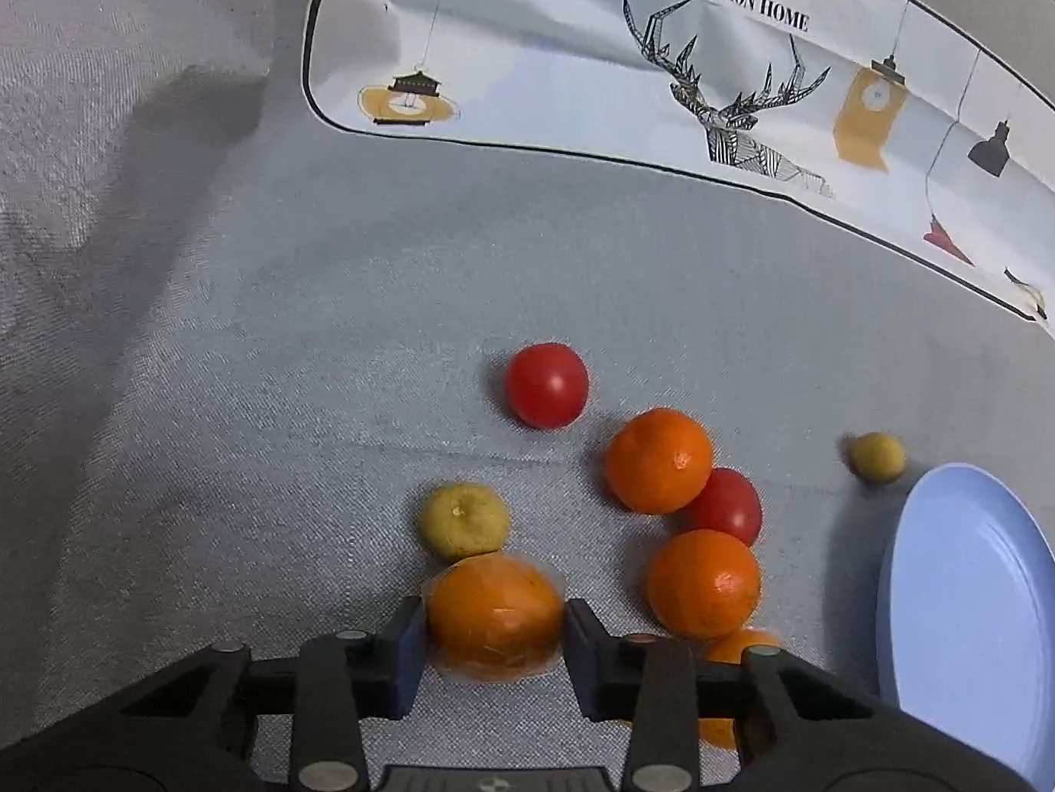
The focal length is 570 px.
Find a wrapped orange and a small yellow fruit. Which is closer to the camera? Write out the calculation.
Wrapped orange: at (496, 613), depth: about 13.9 cm
Small yellow fruit: at (464, 521), depth: about 17.5 cm
Depths: 13.9 < 17.5
Closer: wrapped orange
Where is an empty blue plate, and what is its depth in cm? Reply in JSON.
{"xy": [974, 613], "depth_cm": 21.7}
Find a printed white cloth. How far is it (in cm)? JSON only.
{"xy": [668, 78], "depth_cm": 35.9}
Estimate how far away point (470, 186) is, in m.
0.27
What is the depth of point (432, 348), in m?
0.22
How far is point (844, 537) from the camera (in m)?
0.23
